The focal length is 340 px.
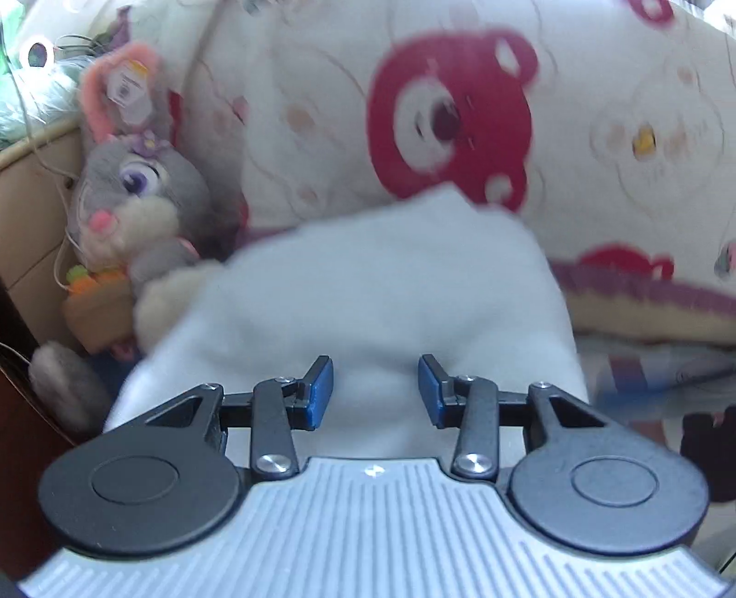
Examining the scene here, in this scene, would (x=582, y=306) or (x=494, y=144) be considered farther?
(x=582, y=306)

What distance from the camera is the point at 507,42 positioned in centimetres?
29.7

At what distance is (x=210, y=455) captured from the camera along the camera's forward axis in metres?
0.063

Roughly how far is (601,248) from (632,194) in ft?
0.295

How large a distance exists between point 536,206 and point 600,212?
3.75 inches

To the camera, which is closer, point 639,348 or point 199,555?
point 199,555

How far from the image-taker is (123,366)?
1.035 ft

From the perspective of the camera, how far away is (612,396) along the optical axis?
0.373 meters

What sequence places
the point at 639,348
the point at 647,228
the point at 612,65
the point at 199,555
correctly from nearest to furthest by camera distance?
the point at 199,555
the point at 612,65
the point at 647,228
the point at 639,348

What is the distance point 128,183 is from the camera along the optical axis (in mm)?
312

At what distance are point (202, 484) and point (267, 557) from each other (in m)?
0.023

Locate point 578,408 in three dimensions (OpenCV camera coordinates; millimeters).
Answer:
(58, 34, 79)

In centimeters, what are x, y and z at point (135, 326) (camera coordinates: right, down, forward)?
(-22.2, 3.8, 26.8)

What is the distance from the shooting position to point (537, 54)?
0.965 feet

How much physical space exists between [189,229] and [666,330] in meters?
0.764

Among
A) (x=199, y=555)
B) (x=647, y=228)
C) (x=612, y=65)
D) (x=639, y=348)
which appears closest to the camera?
(x=199, y=555)

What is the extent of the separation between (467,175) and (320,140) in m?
0.187

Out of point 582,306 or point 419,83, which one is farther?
point 582,306

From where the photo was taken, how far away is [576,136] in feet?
1.089

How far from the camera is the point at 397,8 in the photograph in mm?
308

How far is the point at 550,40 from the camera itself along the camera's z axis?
0.281 metres

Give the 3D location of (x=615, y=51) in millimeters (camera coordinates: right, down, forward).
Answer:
(293, -283, 259)

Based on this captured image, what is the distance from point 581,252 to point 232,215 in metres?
0.486
